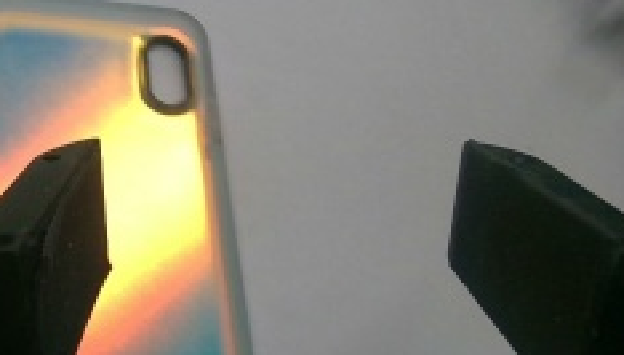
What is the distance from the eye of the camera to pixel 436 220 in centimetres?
21.8

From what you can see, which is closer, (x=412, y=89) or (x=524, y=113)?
(x=412, y=89)

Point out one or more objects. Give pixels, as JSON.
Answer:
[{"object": "iridescent phone case", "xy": [118, 254]}]

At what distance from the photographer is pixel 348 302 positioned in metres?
0.185

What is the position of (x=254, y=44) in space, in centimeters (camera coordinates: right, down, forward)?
(-2.2, -5.0, 21.8)

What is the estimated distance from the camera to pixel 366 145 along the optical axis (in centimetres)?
22.0

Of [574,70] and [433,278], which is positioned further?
[574,70]

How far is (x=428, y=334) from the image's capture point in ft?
0.634

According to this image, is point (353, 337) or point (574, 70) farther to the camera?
point (574, 70)

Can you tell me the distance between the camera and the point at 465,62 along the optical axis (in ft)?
0.885

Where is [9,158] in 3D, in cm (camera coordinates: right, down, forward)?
(-8.6, -0.5, 15.4)

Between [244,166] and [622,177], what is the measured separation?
18.3 cm

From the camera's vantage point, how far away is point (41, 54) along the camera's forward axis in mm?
174

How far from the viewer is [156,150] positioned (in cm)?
17.7

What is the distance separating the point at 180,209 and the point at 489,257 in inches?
3.94

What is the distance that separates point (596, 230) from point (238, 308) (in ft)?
0.357

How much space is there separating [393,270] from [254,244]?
4.9 centimetres

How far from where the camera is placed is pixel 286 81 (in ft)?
0.710
